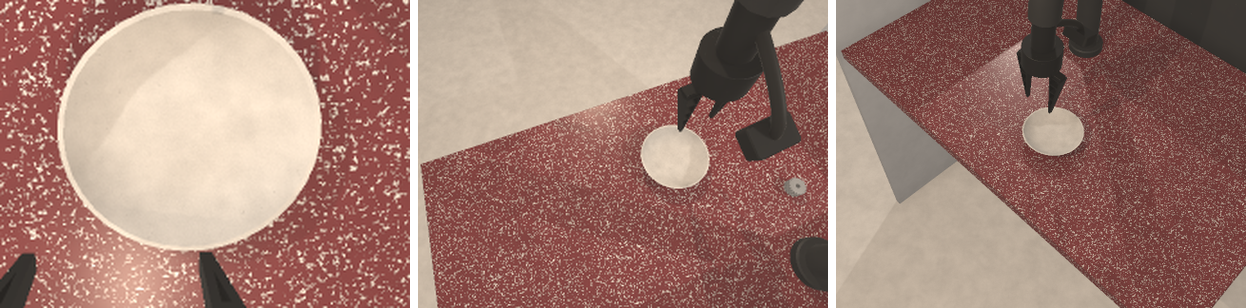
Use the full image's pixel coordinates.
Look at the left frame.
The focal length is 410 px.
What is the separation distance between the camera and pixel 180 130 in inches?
9.53

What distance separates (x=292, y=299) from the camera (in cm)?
30.3

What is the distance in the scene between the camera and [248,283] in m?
0.29

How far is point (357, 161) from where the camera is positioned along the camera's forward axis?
0.27 metres

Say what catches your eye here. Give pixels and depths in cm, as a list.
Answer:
- bowl (189, 127): 24.2 cm

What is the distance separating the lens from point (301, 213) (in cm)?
27.7
